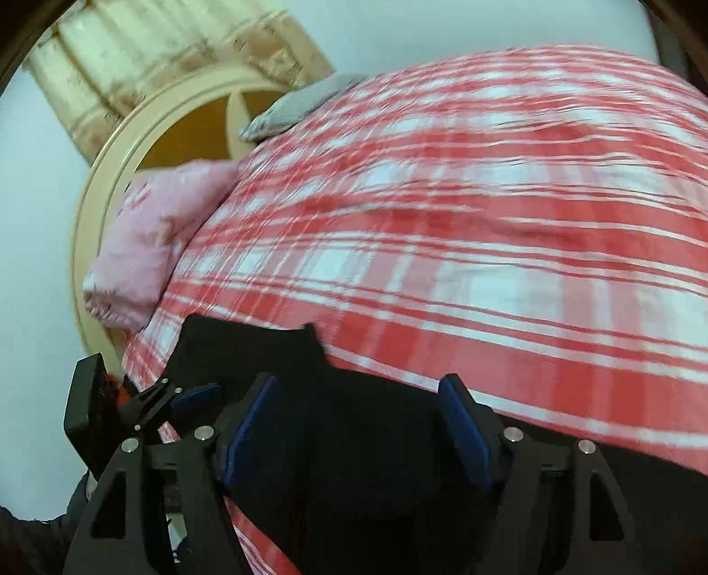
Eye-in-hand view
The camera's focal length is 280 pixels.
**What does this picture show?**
A tilted view of a bed with a pink pillow, a grey pillow and a curved headboard, with dark fabric lying on the near side by the black gripper.

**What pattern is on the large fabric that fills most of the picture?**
Red and white plaid

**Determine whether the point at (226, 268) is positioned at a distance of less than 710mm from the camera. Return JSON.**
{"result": true}

